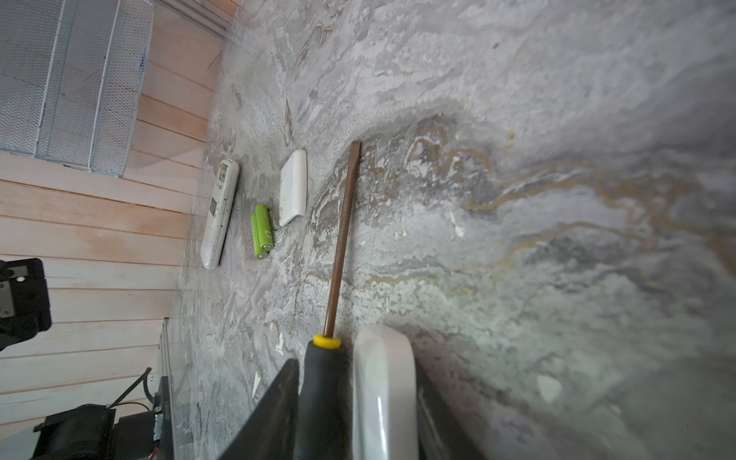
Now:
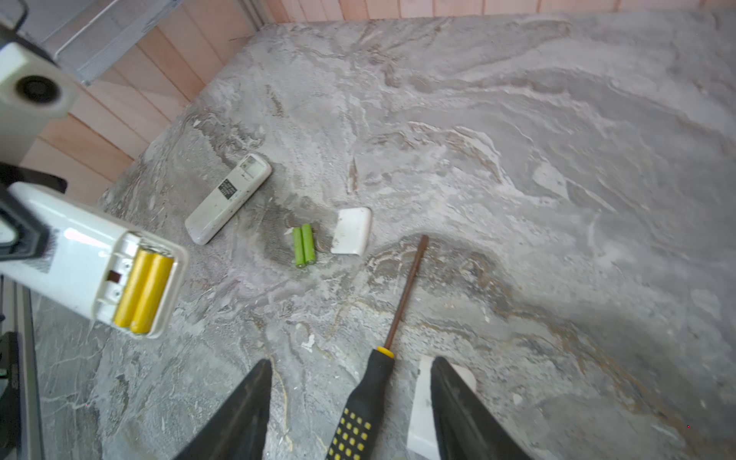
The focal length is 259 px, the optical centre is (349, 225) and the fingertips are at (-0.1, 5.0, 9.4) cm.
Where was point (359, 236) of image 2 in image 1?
[294, 191]
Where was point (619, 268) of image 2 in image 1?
out of view
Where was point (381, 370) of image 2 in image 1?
[316, 372]
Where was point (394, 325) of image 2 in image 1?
[331, 297]
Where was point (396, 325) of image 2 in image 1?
[334, 296]
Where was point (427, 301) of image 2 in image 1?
[373, 240]
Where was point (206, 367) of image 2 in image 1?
[228, 387]
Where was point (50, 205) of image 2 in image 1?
out of view
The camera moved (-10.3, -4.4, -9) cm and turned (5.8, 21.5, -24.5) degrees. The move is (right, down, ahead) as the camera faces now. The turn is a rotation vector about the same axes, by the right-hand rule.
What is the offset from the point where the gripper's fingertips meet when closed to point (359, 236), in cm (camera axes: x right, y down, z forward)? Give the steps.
In image 1: (294, 191)
Lens distortion: small
Without the rotation = (294, 191) rotated by (-5.8, -21.5, 24.5) degrees = (200, 169)
Disparity in x = 200 − 359 = -159 px
Pixels from centre = 200 − 349 = -149 px
Depth = (focal length × move right − pixels from centre × move ahead) / disparity = (259 × (-10.3) − (-149) × (-9)) / (-159) = (-2667.7 − 1341) / (-159) = -4008.7 / (-159) = 25.2 cm
Right of the camera = (x − centre x) × depth / focal length = (359 − 349) × 25.2 / 259 = 1.0 cm
Down from the camera = (y − centre y) × depth / focal length = (236 − 225) × 25.2 / 259 = 1.1 cm
Offset = (right, down, depth) − fingertips = (1.0, 1.1, 25.2) − (-0.1, 5.0, 9.4) = (1.1, -3.9, 15.8) cm
Between the fingers? no
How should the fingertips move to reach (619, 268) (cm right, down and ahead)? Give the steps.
In image 1: out of view, so can't triangulate
Depth by eye ≈ 17.3 cm
Right of the camera ≈ 18.2 cm
Down from the camera ≈ 2.8 cm
Offset = (right, down, depth) − fingertips = (18.2, 2.8, 17.3) − (-0.1, 5.0, 9.4) = (18.3, -2.2, 7.9) cm
Between the fingers? no
